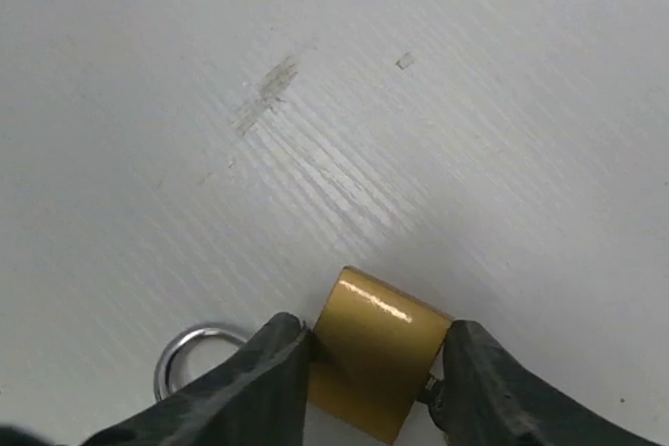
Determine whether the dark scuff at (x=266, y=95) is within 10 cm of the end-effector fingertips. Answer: Yes.
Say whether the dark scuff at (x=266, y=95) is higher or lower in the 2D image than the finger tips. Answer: Higher.
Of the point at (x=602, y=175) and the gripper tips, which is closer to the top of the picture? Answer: The point at (x=602, y=175).
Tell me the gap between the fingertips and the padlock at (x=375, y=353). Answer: Around 1.1 cm.
